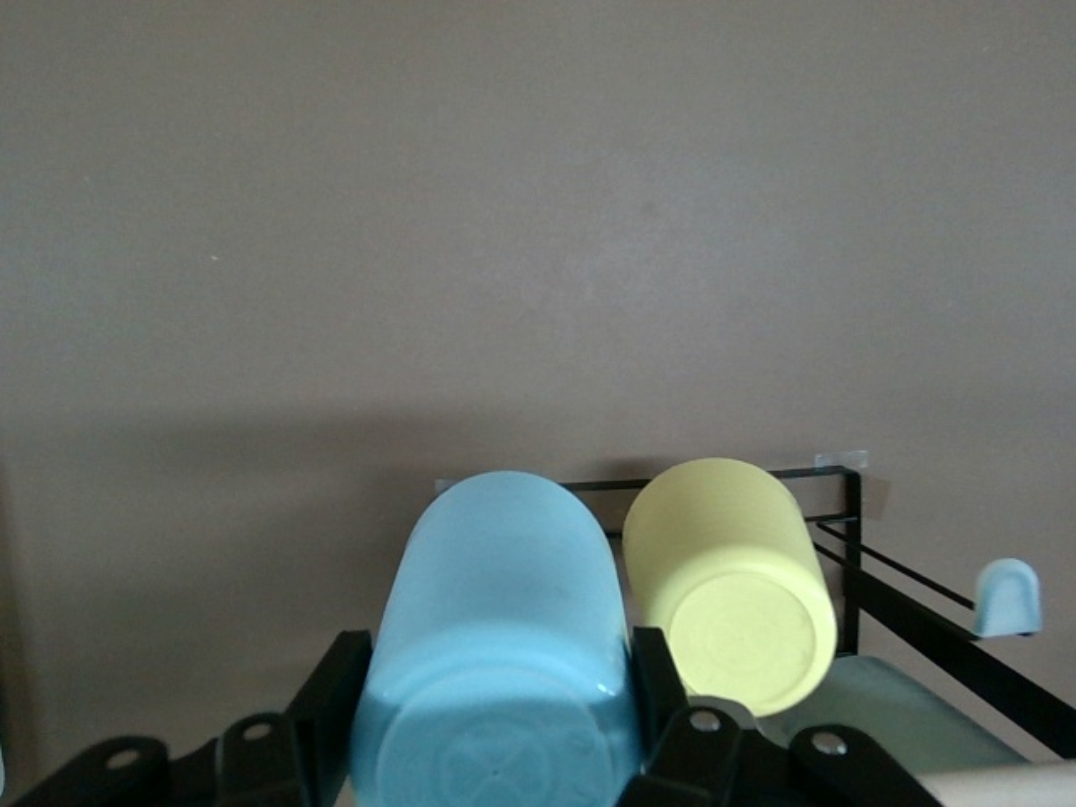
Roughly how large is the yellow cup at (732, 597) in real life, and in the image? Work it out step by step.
Physical size ≈ 9.5 cm
Endpoints: (686, 463), (773, 714)
Apparent size = √((773 − 686)² + (714 − 463)²) = 266 px
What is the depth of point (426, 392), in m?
0.34
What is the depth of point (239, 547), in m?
0.34
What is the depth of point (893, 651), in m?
0.38
